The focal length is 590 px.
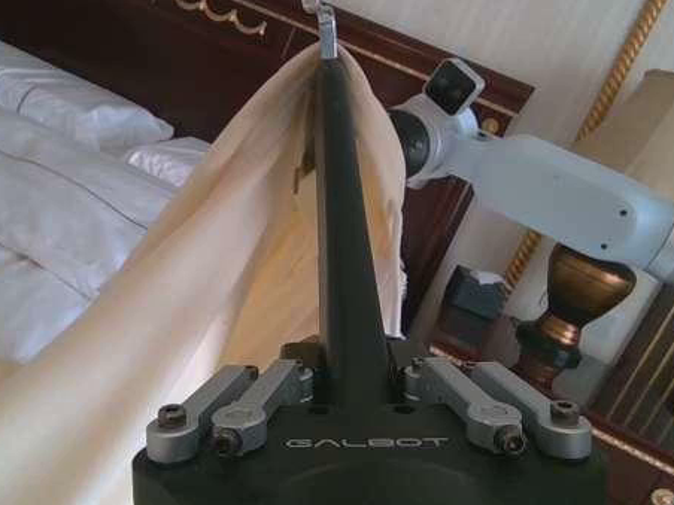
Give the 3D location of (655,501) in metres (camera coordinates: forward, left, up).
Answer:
(1.319, -0.688, -0.538)

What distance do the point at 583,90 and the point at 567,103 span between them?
55 millimetres

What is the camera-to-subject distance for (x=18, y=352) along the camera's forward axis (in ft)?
2.184

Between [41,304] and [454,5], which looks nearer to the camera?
[41,304]

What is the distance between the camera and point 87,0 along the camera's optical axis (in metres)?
1.897

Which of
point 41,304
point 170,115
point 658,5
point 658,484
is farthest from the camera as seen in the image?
point 170,115

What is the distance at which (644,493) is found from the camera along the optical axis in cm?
131.9

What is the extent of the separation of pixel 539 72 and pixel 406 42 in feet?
1.261

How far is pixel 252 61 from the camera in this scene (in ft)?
5.899

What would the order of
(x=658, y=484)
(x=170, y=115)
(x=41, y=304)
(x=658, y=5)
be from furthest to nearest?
1. (x=170, y=115)
2. (x=658, y=5)
3. (x=658, y=484)
4. (x=41, y=304)

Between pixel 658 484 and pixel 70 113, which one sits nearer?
pixel 658 484

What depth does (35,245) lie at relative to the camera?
853 millimetres

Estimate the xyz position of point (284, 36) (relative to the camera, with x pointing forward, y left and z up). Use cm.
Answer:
(176.0, 16.2, 66.2)

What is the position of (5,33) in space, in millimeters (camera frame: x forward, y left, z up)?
(1995, 1178, 778)

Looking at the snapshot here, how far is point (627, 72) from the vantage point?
156.9 centimetres

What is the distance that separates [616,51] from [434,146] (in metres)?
1.309

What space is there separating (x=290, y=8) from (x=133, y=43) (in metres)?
0.554

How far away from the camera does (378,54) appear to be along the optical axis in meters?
1.697

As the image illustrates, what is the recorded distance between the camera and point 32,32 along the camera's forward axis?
6.456 ft

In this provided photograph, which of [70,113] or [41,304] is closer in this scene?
[41,304]

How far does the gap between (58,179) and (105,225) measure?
166mm

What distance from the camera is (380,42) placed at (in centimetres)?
168.6

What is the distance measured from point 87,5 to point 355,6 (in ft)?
3.008
